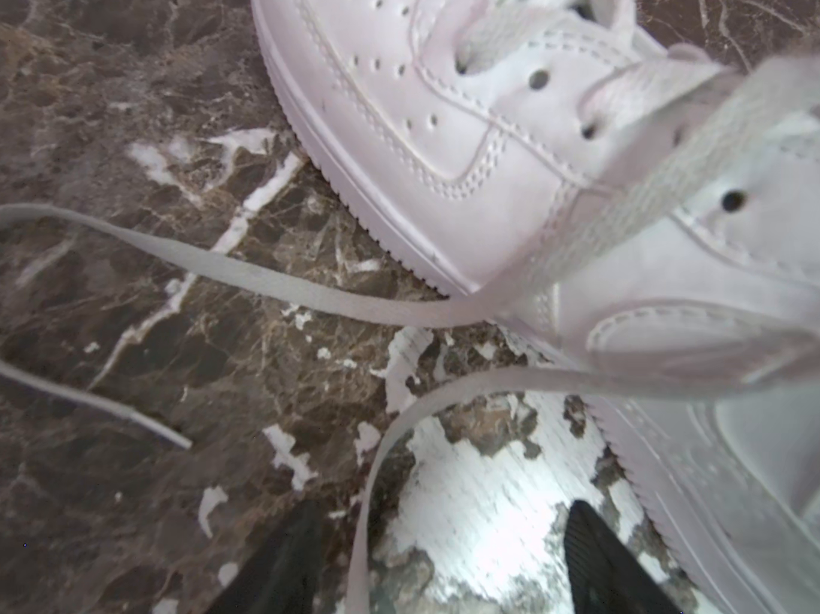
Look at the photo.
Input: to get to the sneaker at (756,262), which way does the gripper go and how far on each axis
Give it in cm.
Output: 5.1 right, 6.3 up and 0.3 back
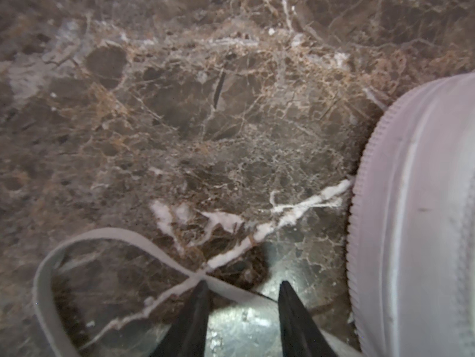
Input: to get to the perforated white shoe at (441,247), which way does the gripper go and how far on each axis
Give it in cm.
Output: 7.2 right, 3.5 up and 0.9 back
